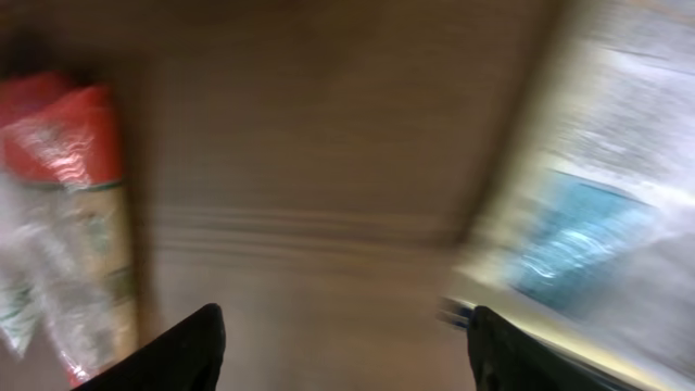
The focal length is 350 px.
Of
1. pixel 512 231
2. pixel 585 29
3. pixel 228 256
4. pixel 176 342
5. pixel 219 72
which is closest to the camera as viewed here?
pixel 176 342

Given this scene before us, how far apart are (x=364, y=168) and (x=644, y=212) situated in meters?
0.14

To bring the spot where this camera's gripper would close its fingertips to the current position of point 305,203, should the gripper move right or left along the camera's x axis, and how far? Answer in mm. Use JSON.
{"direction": "left", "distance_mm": 25}

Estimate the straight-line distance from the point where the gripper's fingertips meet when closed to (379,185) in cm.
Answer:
12.2

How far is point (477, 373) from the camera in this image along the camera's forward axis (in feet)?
0.29

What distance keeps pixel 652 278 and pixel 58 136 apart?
346 millimetres

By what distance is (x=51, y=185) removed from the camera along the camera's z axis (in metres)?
0.23

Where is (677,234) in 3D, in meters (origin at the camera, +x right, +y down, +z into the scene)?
(0.163, 0.020, 0.171)

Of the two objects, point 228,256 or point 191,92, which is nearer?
point 191,92

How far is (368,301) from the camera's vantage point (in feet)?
0.78

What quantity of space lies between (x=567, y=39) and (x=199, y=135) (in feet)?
0.70

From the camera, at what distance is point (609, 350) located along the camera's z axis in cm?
19.9

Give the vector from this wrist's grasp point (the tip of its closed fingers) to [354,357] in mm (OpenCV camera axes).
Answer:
(8, 84, 161)

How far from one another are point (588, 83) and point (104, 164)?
28.8cm

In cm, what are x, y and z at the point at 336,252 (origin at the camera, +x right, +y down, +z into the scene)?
(-0.5, 3.8, 23.2)

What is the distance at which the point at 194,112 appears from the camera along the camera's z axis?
0.23 metres

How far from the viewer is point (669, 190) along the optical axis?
16.6 centimetres

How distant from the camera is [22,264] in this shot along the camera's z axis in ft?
0.88

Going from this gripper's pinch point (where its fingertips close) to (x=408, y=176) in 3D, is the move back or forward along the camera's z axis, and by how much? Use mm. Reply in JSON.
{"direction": "forward", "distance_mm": 107}

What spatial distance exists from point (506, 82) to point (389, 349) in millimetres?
185

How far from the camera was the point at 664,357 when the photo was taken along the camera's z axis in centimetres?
19.1

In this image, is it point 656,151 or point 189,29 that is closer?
point 656,151

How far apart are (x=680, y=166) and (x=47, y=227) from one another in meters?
0.38

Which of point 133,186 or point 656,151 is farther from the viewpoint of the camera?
point 133,186

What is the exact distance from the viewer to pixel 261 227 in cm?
24.3

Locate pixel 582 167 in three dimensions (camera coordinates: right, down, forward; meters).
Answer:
(0.118, -0.013, 0.174)

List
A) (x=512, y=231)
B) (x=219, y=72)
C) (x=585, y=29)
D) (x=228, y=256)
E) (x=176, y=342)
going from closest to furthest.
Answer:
(x=176, y=342)
(x=585, y=29)
(x=512, y=231)
(x=219, y=72)
(x=228, y=256)
